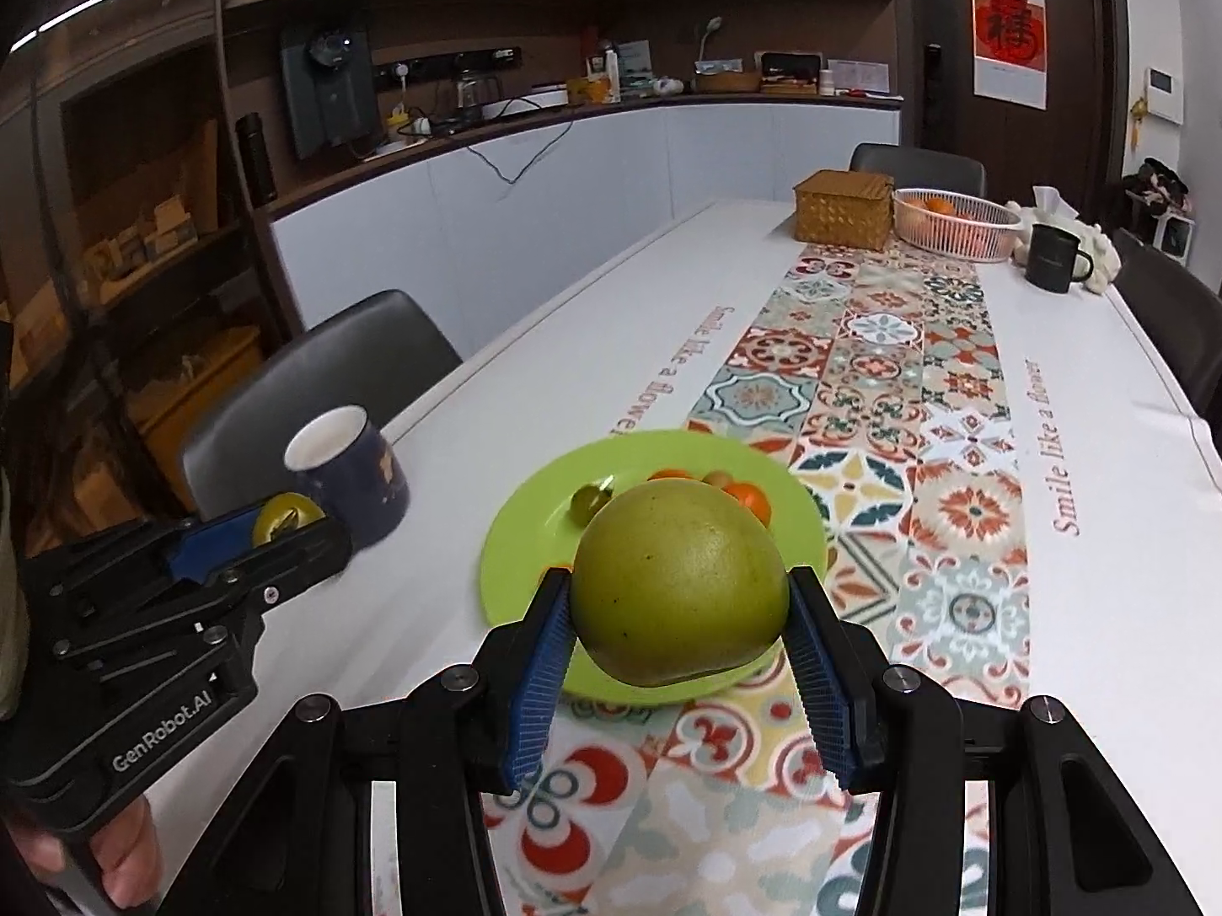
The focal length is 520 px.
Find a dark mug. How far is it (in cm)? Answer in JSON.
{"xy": [341, 458], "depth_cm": 30.8}
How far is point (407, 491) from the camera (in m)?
0.381
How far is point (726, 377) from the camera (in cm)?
49.6
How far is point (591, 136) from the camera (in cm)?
136.9
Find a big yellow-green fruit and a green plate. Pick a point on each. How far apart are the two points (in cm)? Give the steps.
Big yellow-green fruit: pixel (678, 591), depth ≈ 9.2 cm
Green plate: pixel (533, 534), depth ≈ 33.7 cm
Difference across the image ≈ 10.4 cm
Depth difference = 33.7 - 9.2 = 24.5 cm
Straight-line distance = √(difference across the image² + depth difference²) = √(10.4² + 24.5²) = 26.6 cm
